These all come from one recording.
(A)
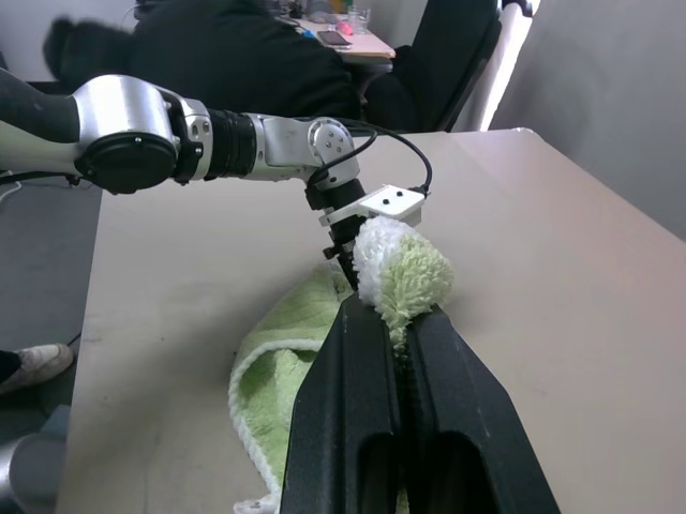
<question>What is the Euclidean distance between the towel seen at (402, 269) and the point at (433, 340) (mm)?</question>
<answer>About 16 millimeters</answer>
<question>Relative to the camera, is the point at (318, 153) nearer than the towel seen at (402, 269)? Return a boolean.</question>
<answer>False</answer>
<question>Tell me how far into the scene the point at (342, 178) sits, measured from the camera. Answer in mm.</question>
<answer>About 401 millimeters</answer>
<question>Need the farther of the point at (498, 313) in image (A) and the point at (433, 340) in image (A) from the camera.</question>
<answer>The point at (498, 313) in image (A)</answer>
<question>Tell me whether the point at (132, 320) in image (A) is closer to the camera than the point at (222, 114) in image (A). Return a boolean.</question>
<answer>False</answer>
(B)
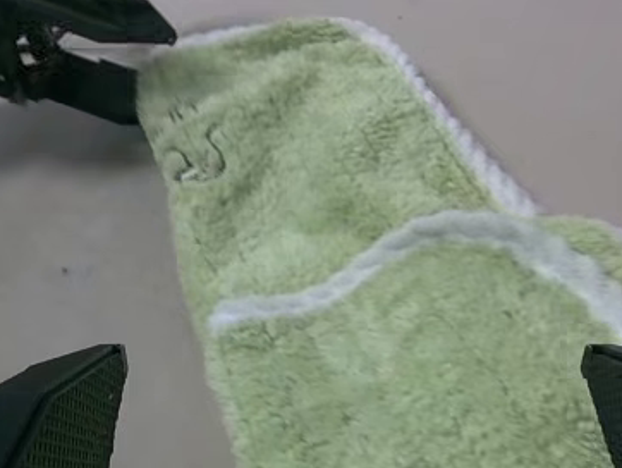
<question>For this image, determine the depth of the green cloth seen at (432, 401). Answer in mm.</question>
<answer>About 185 millimeters</answer>
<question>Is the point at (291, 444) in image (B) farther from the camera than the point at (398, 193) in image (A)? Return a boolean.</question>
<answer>False</answer>
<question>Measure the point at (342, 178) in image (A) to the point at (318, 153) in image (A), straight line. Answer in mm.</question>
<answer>About 33 millimeters</answer>
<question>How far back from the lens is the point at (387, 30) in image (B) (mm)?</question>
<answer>About 346 millimeters</answer>
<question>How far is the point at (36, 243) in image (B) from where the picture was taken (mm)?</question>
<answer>About 290 millimeters</answer>
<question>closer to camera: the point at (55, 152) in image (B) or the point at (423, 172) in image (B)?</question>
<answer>The point at (423, 172) in image (B)</answer>
